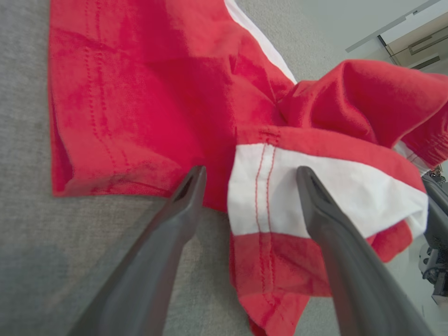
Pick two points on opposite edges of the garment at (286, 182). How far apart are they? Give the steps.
Actual size ≈ 17.6 cm
Opposite edges: (49, 97), (422, 231)
Size in the image = √((422 - 49)² + (231 - 97)²) = 396 px
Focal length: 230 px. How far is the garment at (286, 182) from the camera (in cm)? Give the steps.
Distance = focal length × actual size / size in the image = 230 × 17.6 / 396 = 10.2 cm
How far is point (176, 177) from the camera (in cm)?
10.3
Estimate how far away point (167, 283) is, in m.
0.067
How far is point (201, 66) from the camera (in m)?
0.097
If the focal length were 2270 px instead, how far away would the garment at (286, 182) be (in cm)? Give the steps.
Distance = focal length × actual size / size in the image = 2270 × 17.6 / 396 = 100.9 cm
